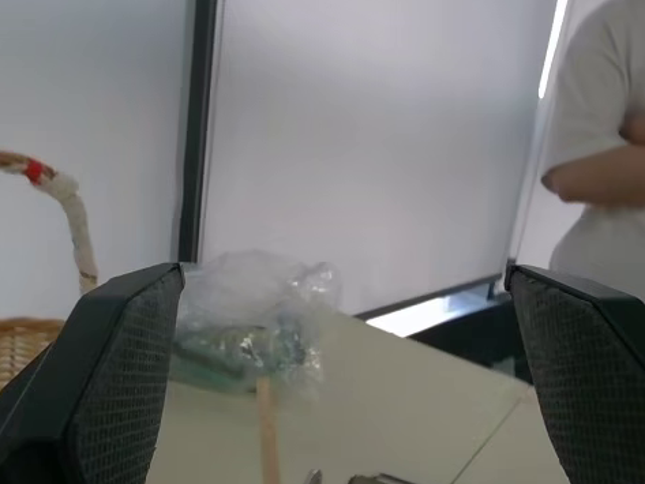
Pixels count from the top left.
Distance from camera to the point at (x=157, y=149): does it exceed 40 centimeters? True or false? true
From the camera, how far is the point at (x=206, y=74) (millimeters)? around 874 millimeters
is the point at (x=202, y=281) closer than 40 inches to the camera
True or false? true
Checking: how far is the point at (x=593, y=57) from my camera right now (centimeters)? around 88.1 centimeters
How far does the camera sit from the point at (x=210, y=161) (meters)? around 0.957 meters
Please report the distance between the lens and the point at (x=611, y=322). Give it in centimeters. around 7.4 centimeters
